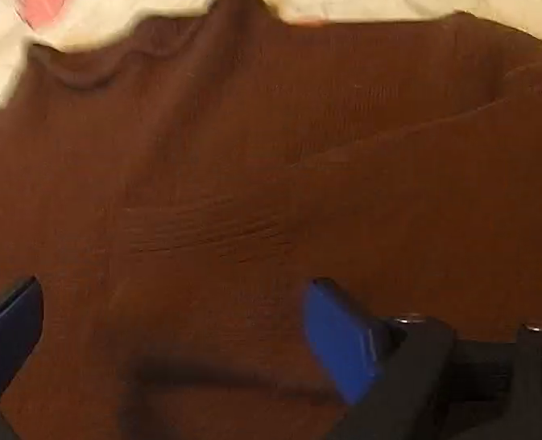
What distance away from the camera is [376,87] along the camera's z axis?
0.720ft

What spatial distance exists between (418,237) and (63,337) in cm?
12.1

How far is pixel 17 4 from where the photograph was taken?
1.516 ft

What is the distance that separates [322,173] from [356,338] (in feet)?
0.343

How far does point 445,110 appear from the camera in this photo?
0.199 meters

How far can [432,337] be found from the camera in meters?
0.093

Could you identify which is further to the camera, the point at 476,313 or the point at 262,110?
the point at 262,110

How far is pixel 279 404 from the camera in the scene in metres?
0.153

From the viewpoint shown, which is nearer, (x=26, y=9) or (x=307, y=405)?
(x=307, y=405)

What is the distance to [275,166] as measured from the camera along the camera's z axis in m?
0.212

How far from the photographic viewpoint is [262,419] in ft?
0.497

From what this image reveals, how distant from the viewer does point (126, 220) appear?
22.3 centimetres

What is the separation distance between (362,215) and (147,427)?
89 mm

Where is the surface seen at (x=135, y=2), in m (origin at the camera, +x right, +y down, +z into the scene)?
(-0.087, -0.143, 0.367)

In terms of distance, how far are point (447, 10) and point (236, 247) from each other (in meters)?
0.141

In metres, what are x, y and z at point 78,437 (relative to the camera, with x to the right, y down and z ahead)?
(-0.055, 0.067, 0.165)

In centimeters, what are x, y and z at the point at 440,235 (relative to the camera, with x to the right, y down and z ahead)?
(4.9, 0.5, 16.9)

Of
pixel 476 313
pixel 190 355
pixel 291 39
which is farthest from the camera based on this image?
pixel 291 39

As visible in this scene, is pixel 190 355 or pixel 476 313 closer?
pixel 476 313

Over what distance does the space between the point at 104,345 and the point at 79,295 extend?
0.027m

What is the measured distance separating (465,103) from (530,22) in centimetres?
5.9

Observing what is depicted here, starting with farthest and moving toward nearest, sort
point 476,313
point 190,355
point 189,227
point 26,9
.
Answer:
point 26,9
point 189,227
point 190,355
point 476,313

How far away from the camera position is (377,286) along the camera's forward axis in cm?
16.7
